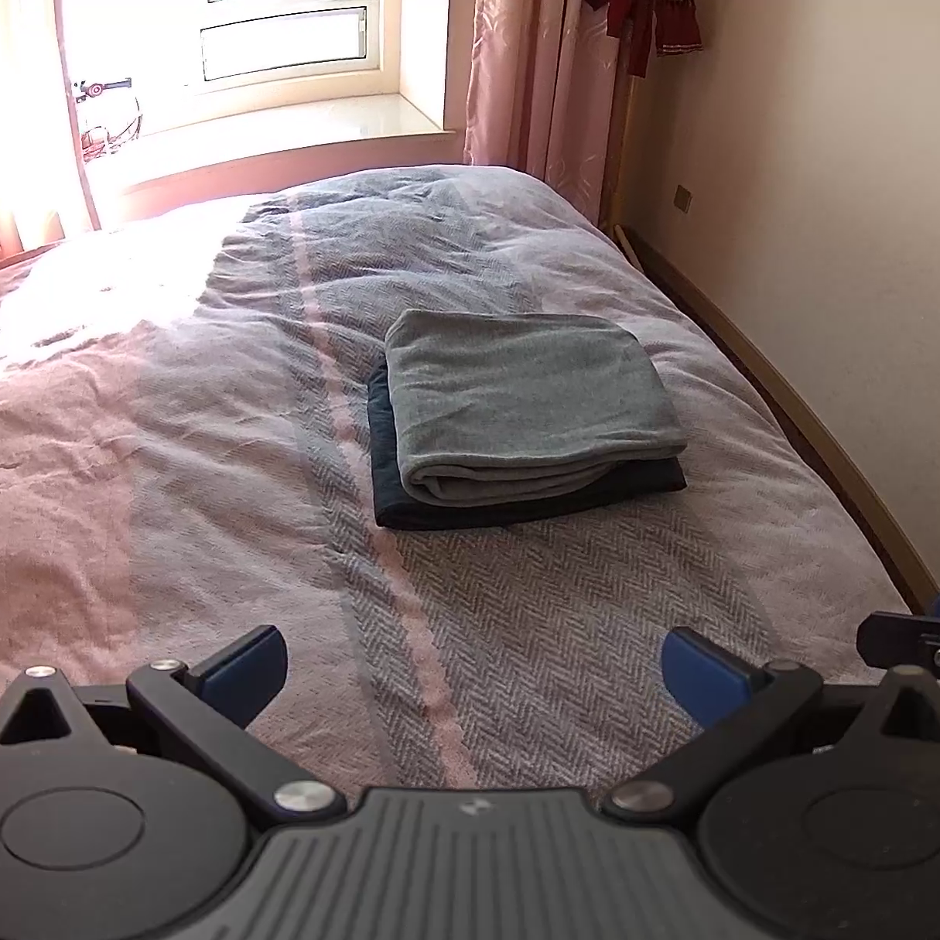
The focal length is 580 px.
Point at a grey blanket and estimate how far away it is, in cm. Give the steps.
Location: (519, 406)
Edge pixels: (394, 414), (660, 381)
Apparent size = √((660 - 394)² + (414 - 381)²) = 268 px
Physical size ≈ 29.2 cm
Distance from the camera = focal length · physical size / apparent size = 580 · 29.2 / 268 = 63.2 cm
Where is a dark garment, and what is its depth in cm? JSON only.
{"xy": [630, 480], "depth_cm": 58.4}
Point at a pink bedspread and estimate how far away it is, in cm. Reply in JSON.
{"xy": [145, 476], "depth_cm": 59.3}
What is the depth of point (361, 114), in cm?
180.6
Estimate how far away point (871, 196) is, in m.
1.035
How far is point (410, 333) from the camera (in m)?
0.668
